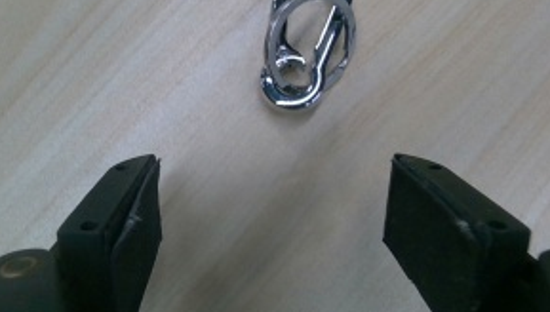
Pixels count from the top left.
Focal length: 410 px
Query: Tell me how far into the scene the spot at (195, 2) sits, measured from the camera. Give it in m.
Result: I'd say 0.125 m.
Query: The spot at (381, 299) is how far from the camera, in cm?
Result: It's roughly 12.6 cm from the lens.
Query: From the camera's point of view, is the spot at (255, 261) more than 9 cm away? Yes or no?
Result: Yes
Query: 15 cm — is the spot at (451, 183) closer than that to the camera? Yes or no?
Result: Yes
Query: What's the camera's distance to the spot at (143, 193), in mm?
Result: Roughly 82 mm from the viewpoint.
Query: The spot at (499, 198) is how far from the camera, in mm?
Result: Maybe 135 mm.
